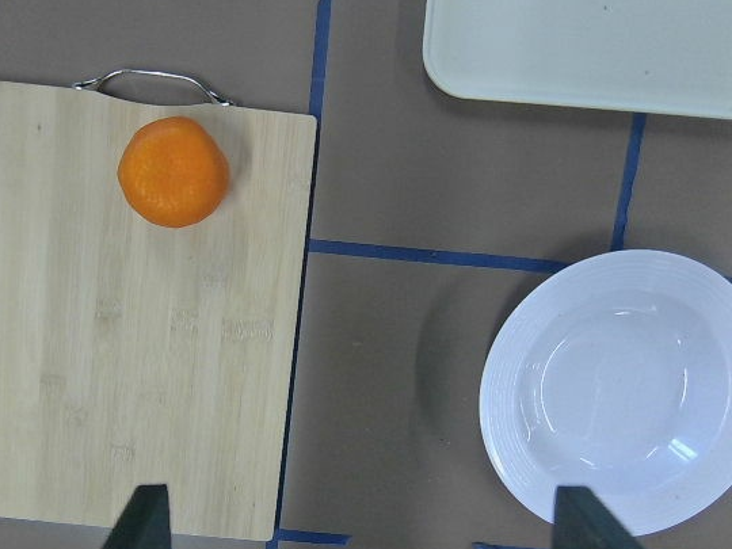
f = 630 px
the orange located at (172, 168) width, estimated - 7 centimeters
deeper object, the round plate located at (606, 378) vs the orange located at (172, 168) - The round plate
